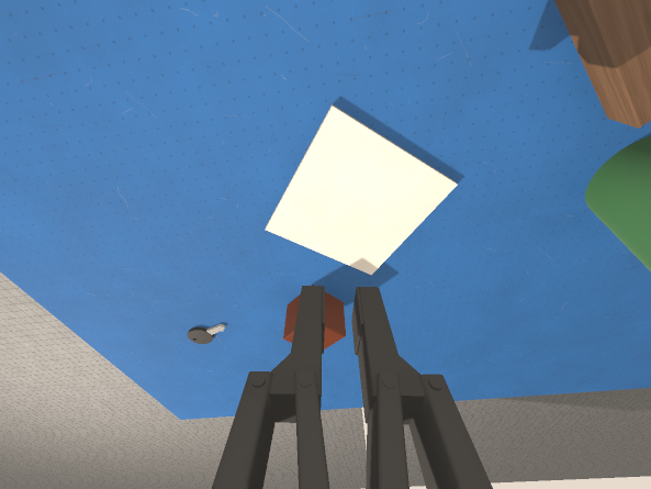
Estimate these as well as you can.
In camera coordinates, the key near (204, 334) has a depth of 11.7 inches.
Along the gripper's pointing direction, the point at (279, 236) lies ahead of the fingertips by 3.6 inches.
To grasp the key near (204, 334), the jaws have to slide left.
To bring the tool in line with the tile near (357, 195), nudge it right.
